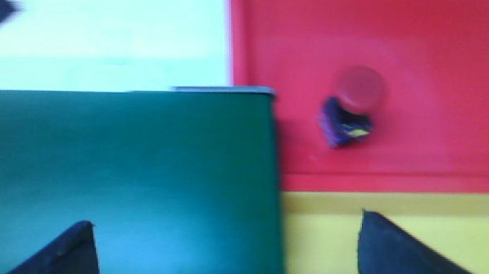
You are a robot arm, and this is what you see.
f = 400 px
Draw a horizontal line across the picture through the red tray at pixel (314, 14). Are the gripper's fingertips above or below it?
below
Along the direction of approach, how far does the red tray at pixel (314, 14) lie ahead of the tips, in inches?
13.4
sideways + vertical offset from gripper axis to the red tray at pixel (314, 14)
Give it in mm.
right: 88; up: 44
